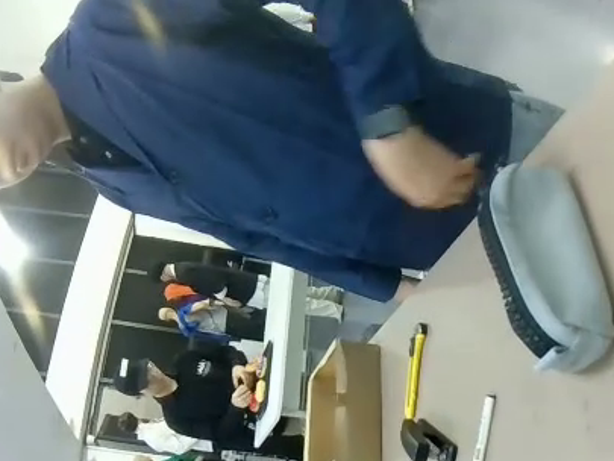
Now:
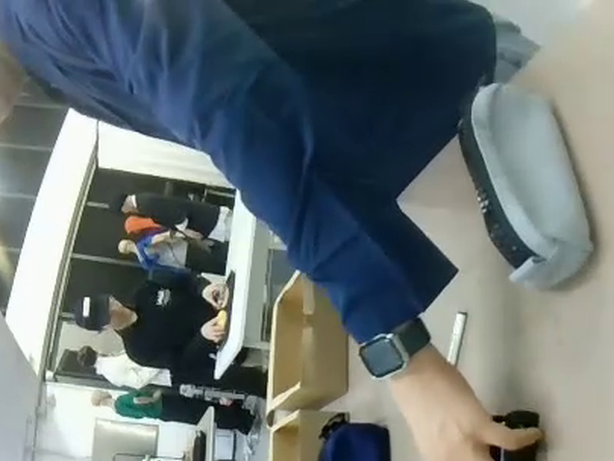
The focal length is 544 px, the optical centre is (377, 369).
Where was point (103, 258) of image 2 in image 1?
[143, 325]
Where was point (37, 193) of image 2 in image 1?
[75, 259]
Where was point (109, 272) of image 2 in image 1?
[149, 338]
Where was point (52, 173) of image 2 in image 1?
[89, 240]
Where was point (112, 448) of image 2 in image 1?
out of view
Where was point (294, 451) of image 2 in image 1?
out of view
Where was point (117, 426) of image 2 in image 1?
out of view
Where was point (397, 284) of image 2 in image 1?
moved
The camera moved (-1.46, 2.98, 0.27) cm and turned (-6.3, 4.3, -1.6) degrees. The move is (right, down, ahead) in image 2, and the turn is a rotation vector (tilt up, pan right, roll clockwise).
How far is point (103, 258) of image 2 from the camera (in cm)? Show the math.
Match in image 1: (143, 325)
Lens distortion: too large to triangulate
Estimated depth ≈ 611.2 cm
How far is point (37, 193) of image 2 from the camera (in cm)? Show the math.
Match in image 1: (75, 259)
Lens distortion: too large to triangulate
Estimated depth ≈ 548.1 cm
